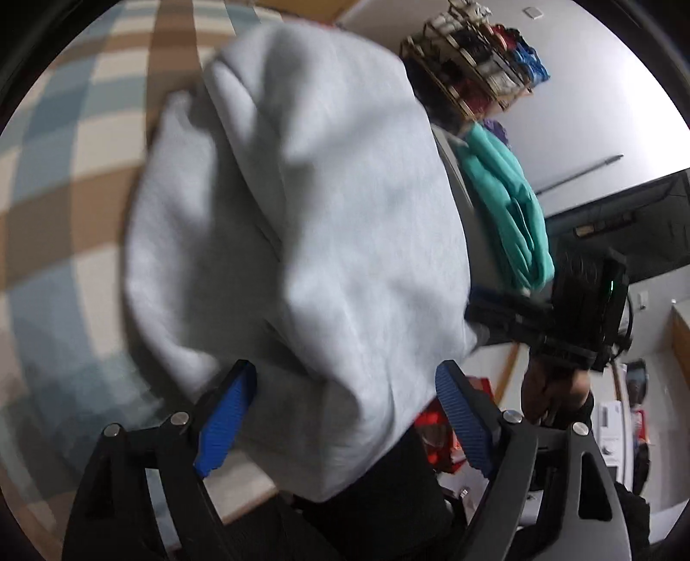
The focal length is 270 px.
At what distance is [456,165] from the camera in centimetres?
41.4

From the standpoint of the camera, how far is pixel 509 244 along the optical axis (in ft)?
1.22

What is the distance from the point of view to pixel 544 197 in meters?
1.10

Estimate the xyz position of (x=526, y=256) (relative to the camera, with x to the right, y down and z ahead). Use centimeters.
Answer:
(29.9, -5.9, 36.2)

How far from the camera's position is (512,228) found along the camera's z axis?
1.191ft

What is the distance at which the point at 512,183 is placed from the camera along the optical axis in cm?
37.3

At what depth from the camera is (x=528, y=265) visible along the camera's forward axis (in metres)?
0.36

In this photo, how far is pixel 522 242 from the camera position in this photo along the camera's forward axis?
358 millimetres

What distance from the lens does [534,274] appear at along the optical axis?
36.7 cm

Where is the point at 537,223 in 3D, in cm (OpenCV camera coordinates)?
(33.8, -12.2, 36.8)

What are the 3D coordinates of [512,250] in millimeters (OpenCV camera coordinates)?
(274, -70, 371)

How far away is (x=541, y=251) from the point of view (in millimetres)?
359
